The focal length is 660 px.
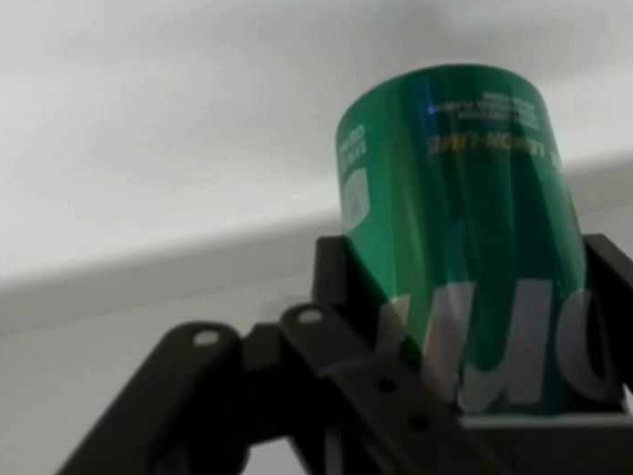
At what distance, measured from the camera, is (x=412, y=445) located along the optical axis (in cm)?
8.3

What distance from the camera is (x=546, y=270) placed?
0.13 meters

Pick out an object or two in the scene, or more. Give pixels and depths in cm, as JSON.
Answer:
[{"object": "can", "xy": [453, 170], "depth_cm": 13.9}]

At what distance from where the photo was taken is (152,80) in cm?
23.7

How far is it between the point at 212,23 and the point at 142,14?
0.02 m

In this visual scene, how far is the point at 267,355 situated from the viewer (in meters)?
0.12

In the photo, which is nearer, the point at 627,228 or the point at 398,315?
the point at 398,315

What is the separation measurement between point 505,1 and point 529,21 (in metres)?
0.02

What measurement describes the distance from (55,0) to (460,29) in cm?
14.0

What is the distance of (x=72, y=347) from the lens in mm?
430

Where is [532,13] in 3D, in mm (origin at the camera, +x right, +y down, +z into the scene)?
(81, -85, 242)

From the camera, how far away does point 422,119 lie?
14.7 cm

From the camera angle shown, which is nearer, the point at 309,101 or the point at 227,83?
the point at 227,83

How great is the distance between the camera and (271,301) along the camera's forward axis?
1.426ft

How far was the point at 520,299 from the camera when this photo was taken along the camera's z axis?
0.13m

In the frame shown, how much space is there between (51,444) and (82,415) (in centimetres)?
2.4

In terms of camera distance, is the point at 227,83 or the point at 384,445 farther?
the point at 227,83

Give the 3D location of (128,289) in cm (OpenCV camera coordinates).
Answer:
(-11.3, 3.1, 40.5)
